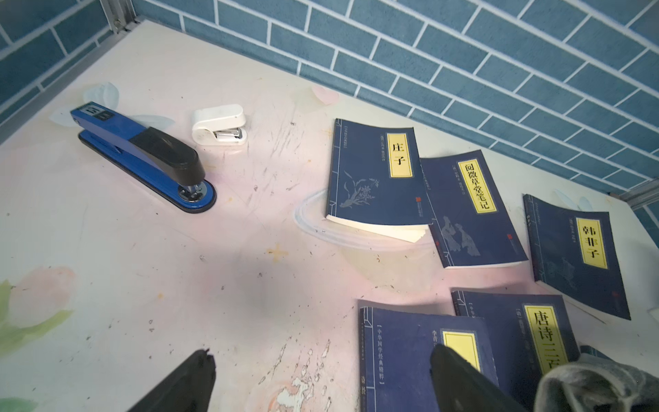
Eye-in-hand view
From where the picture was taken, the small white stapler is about 276mm away.
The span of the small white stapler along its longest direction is 59mm.
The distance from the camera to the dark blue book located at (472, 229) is 340mm.
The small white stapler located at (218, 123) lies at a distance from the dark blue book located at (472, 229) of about 372mm.
